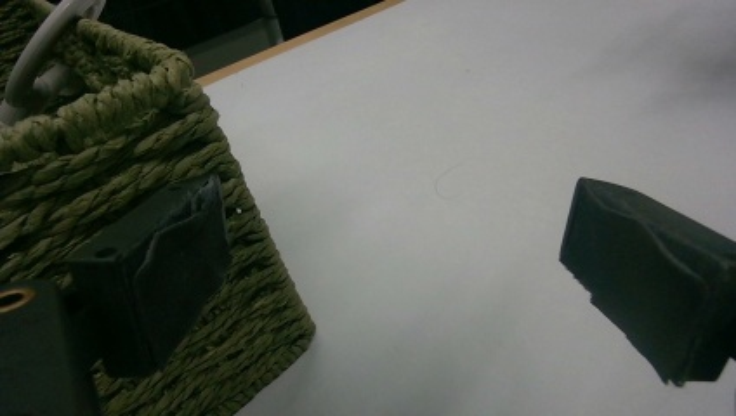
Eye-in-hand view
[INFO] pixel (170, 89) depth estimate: 8.4 centimeters
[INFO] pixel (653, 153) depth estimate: 22.4 centimeters
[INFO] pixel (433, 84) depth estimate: 33.8 centimeters
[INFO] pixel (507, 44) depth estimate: 38.4 centimeters
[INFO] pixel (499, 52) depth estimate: 37.0 centimeters
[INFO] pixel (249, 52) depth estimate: 174.1 centimeters
